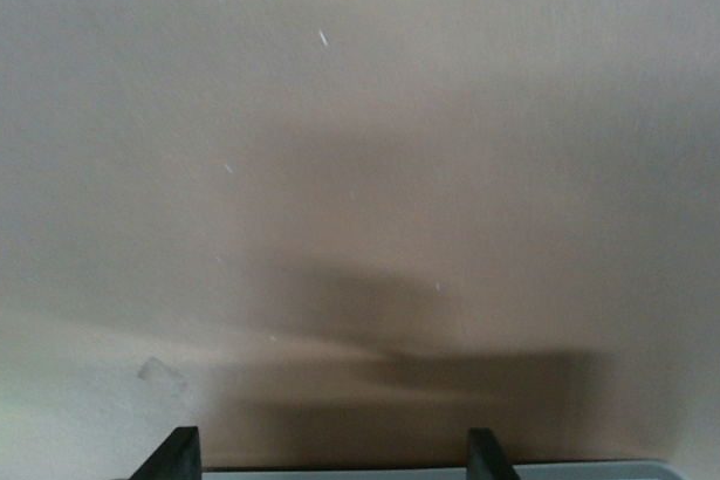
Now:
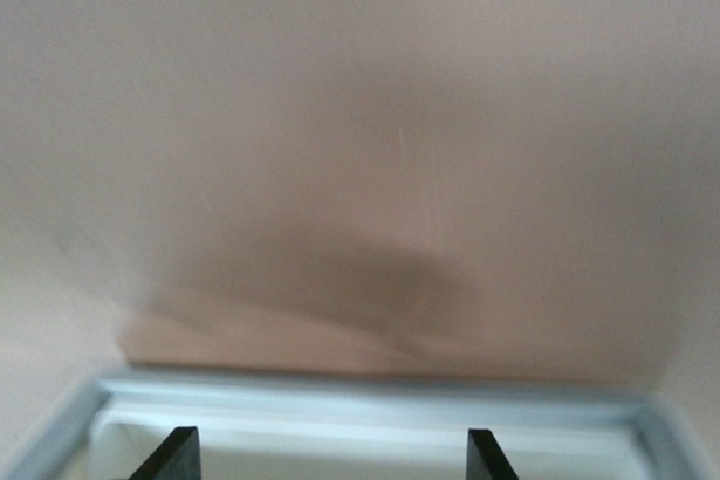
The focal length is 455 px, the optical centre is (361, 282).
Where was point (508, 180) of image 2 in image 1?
[524, 319]
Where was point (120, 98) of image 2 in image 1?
[207, 276]
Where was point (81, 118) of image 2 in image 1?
[173, 290]
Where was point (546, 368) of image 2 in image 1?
[567, 453]
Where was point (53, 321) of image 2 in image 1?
[132, 440]
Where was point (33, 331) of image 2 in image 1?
[112, 449]
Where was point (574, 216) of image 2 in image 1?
[579, 341]
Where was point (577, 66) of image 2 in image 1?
[571, 242]
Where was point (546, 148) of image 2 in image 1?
[552, 296]
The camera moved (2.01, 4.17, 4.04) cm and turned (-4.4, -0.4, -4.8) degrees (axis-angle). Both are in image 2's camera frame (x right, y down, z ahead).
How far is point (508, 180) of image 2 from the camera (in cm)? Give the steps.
Same point in image 1: (524, 319)
Lens distortion: small
With the camera's turn undone = (524, 319) rotated by (4.4, 0.4, 4.8) degrees = (525, 298)
Parallax in y = 298 - 180 = 118 px
Pixels from centre = 298 - 282 = 16 px
Depth = (focal length * move down - pixels from centre * move ahead) / parallax = (455 * 4.17 - 16 * 4.04) / 118 = (1897.35 - 64.64) / 118 = 1832.71 / 118 = 15.5 cm
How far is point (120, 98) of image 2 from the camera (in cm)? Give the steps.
Same point in image 1: (207, 276)
Lens distortion: small
With the camera's turn undone = (207, 276) rotated by (4.4, 0.4, 4.8) degrees = (212, 228)
Parallax in y = 228 - 98 = 130 px
Pixels from centre = 228 - 282 = -54 px
Depth = (focal length * move down - pixels from centre * move ahead) / parallax = (455 * 4.17 - (-54) * 4.04) / 130 = (1897.35 - (-218.16)) / 130 = 2115.51 / 130 = 16.3 cm
